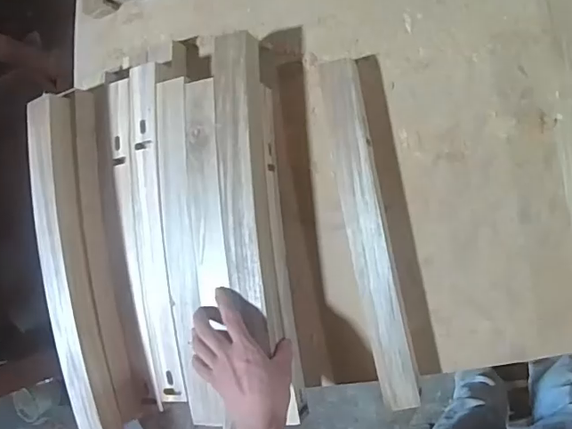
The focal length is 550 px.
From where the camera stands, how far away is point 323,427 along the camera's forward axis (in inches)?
56.00

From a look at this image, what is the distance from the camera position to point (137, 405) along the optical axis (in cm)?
70.4

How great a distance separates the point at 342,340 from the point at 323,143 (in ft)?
0.853

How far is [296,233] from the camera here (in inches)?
28.99

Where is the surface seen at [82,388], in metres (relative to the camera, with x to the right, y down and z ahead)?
(-0.271, 0.211, 0.644)

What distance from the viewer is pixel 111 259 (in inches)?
28.30

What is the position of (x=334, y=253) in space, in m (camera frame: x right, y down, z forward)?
(0.063, 0.051, 0.716)

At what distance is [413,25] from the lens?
69.1cm

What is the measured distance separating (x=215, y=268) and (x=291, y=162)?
17.4 centimetres

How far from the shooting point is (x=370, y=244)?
0.661 meters

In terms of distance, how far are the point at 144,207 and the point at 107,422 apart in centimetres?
28.0

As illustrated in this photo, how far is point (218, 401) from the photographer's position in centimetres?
67.7

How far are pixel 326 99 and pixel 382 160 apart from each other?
0.358 feet

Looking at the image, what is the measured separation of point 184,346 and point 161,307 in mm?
58

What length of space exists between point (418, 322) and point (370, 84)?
0.317 metres

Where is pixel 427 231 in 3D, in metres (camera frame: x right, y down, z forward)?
(0.180, 0.021, 0.680)

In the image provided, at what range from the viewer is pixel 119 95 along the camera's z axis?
73.0cm

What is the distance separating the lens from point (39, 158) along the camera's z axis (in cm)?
66.7
